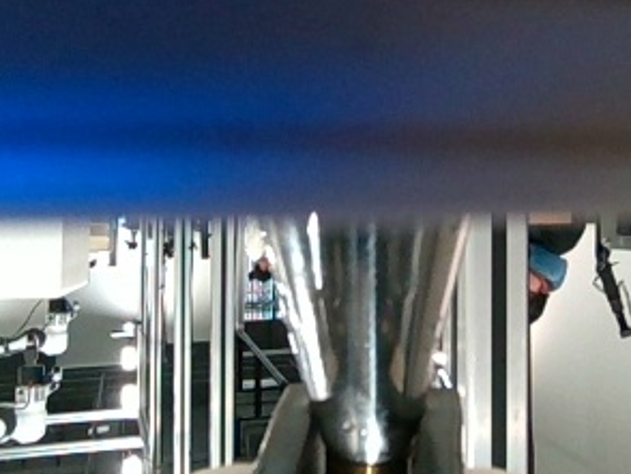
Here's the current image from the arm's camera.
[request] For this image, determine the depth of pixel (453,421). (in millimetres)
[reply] 149 millimetres
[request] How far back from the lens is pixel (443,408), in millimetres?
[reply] 151 millimetres
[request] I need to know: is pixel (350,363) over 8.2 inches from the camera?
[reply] No
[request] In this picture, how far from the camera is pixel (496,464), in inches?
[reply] 19.2 inches
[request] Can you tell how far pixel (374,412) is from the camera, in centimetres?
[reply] 13.6 centimetres
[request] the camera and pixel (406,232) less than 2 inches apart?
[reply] No
